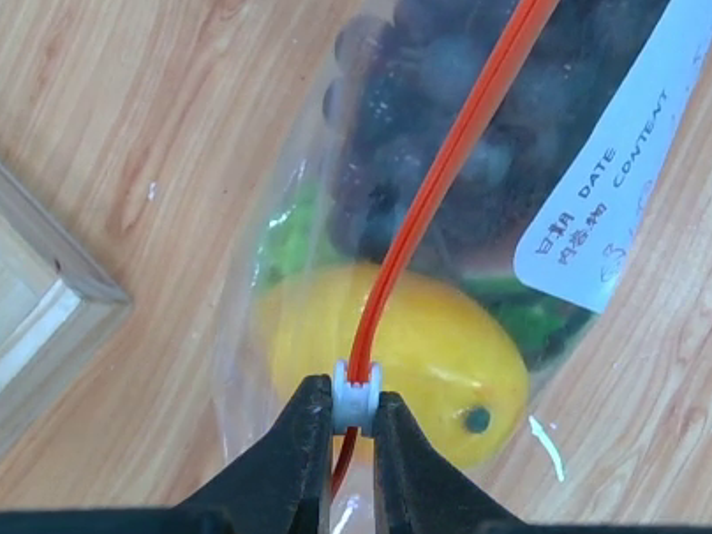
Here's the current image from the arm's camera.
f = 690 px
Between the point at (668, 348) and the point at (584, 164), the greater distance from the camera belongs to the point at (668, 348).
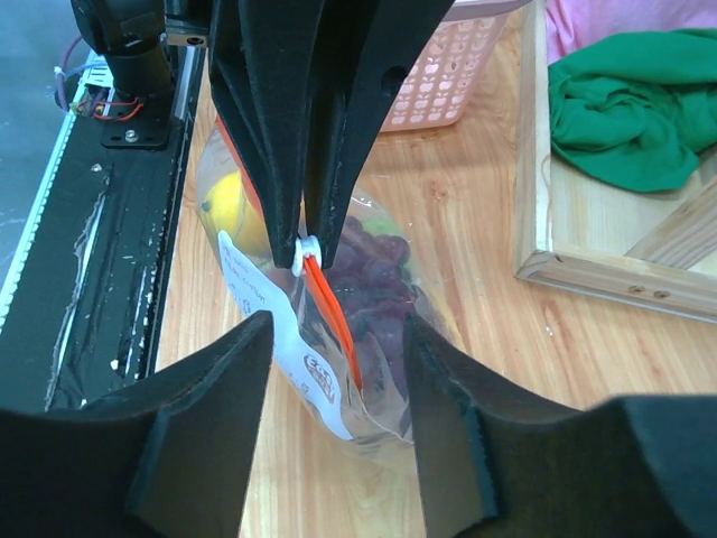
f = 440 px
Between the point at (91, 484) and the point at (165, 219), the greater distance from the camera belongs to the point at (165, 219).
